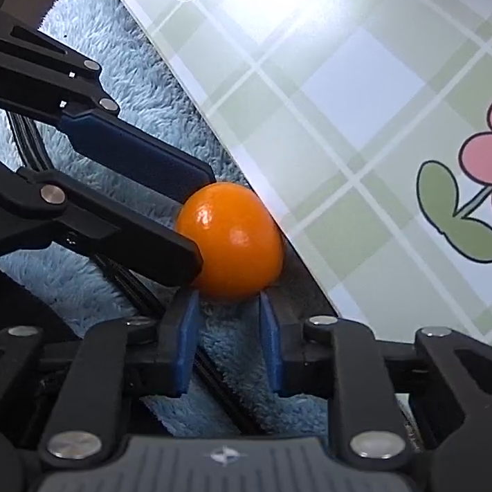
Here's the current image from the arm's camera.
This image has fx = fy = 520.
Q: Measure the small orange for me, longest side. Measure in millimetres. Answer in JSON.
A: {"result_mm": 39}
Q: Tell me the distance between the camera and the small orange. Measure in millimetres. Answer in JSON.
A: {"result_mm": 160}
